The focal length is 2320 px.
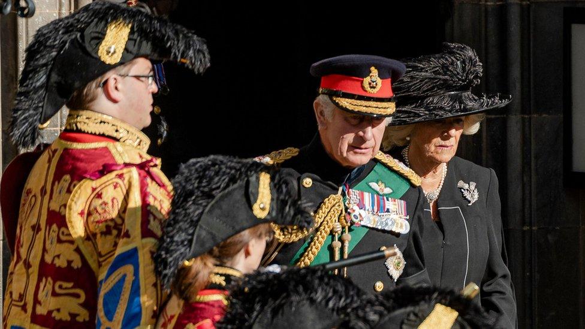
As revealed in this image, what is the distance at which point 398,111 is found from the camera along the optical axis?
10.3 meters

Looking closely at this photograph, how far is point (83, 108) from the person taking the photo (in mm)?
7121

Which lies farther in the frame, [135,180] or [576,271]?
[576,271]

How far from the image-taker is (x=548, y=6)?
13.2m

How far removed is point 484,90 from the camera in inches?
518

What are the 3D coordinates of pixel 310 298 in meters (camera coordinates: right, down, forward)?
(0.05, 0.33, 5.79)

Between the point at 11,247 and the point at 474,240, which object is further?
the point at 474,240

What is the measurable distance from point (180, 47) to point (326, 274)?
1606mm

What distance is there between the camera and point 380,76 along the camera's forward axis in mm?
8695

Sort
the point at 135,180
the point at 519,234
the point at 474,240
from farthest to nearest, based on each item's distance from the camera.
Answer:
the point at 519,234, the point at 474,240, the point at 135,180

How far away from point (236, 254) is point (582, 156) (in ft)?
23.9

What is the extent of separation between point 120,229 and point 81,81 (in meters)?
0.67

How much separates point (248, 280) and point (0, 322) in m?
5.93

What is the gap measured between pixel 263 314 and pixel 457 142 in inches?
186

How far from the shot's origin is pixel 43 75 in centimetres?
716

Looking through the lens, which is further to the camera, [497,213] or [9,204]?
[497,213]

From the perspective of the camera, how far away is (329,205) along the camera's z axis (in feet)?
27.7

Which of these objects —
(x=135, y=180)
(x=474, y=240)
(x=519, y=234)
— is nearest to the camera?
(x=135, y=180)

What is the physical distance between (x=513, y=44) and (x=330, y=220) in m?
4.95

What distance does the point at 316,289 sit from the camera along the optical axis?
5.80m

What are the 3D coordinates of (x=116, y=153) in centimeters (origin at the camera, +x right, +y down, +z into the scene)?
(-53, -3, 695)

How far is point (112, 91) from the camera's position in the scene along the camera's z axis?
7.08 m

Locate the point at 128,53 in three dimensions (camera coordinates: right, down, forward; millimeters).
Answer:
(-505, -344, 7141)
